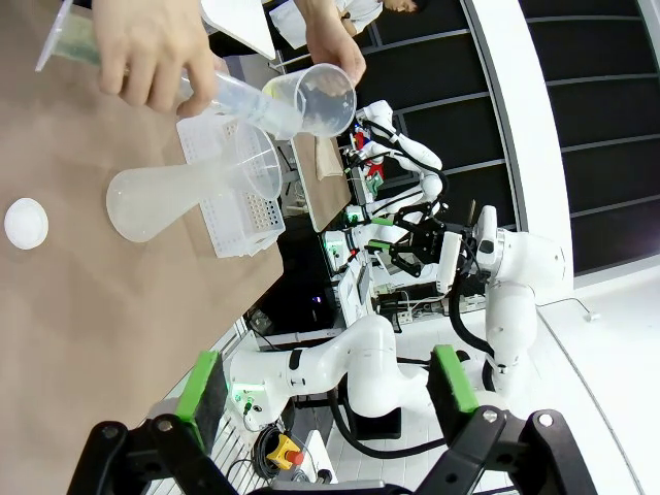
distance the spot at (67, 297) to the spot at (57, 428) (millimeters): 146
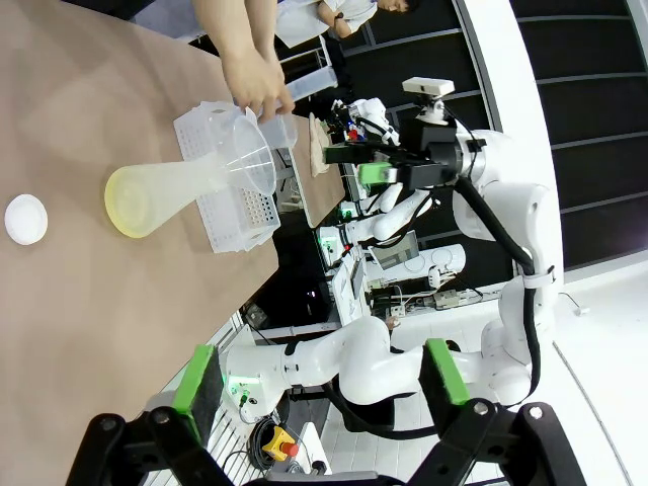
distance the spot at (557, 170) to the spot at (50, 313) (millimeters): 5096
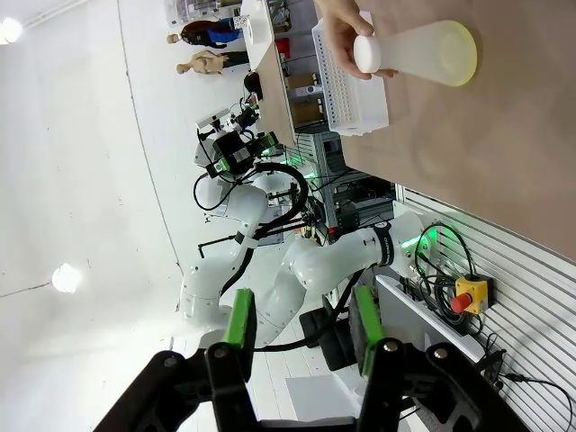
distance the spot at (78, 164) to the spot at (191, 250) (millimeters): 2083
